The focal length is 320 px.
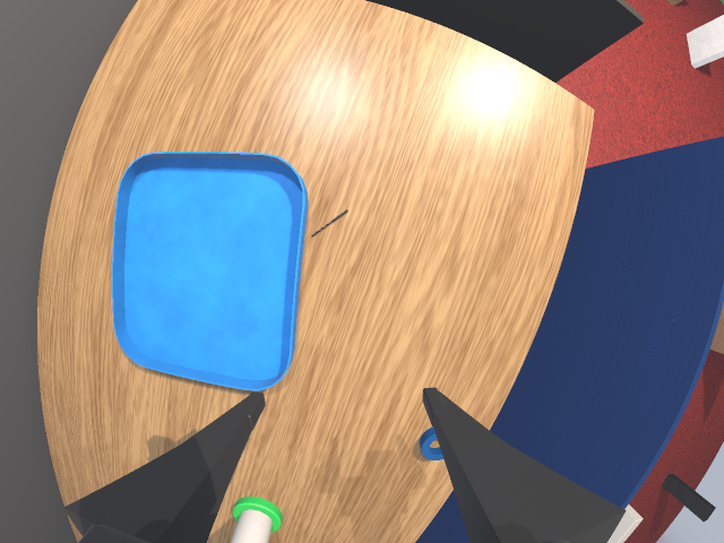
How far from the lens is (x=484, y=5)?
43.6cm

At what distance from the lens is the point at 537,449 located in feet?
1.656

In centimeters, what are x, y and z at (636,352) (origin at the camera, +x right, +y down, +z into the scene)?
(43.7, 12.9, 37.2)

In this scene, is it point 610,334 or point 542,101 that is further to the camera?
point 610,334

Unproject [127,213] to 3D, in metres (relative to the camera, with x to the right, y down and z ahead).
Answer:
(-0.349, -0.087, 0.386)

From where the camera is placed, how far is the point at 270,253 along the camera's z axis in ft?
1.324

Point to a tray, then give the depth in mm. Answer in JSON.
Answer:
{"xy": [209, 265], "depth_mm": 402}

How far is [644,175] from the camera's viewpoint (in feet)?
1.421

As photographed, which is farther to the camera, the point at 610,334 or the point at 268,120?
the point at 610,334

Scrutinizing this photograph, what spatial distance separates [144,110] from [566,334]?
2.848ft

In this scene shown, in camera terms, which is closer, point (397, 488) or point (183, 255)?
point (183, 255)

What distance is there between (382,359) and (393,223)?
182mm

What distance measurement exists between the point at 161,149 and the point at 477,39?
66.3 cm

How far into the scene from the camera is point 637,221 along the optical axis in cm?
44.0

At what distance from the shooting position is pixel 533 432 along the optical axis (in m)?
0.542

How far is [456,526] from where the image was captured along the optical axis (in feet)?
2.002

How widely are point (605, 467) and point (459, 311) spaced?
361 mm

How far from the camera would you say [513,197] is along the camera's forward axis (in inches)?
16.20
